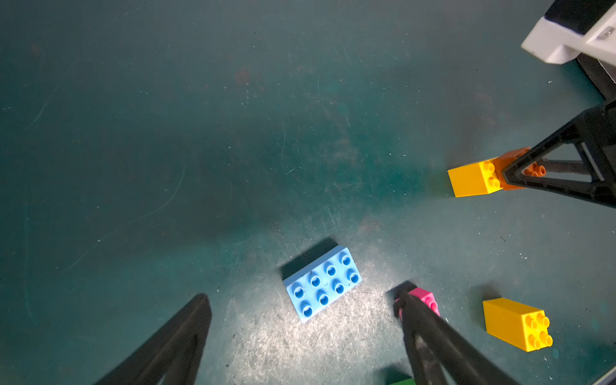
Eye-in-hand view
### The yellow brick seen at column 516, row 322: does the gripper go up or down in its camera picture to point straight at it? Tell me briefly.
Down, in the camera frame.

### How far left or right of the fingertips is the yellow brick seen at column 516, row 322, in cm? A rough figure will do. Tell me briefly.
21 centimeters to the right, approximately.

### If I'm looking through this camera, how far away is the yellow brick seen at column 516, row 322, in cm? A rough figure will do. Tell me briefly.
Depth: 21 centimeters.

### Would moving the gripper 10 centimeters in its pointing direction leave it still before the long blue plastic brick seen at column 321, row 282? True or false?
False

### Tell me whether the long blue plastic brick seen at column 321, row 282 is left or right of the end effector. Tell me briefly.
Right, I think.

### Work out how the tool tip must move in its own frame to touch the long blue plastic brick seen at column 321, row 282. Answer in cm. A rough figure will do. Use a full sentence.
Move 1 centimeter to the right, 6 centimeters down and 6 centimeters forward.

